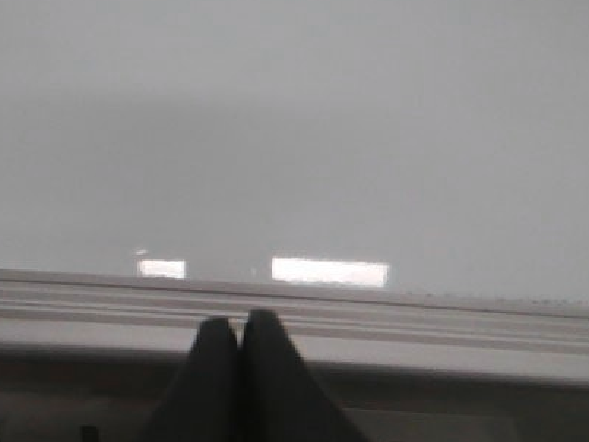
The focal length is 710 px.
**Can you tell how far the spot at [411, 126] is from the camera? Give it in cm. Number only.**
18.8

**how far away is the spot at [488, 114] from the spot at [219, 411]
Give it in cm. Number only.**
13.2

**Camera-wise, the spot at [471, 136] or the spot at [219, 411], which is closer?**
spot at [219, 411]

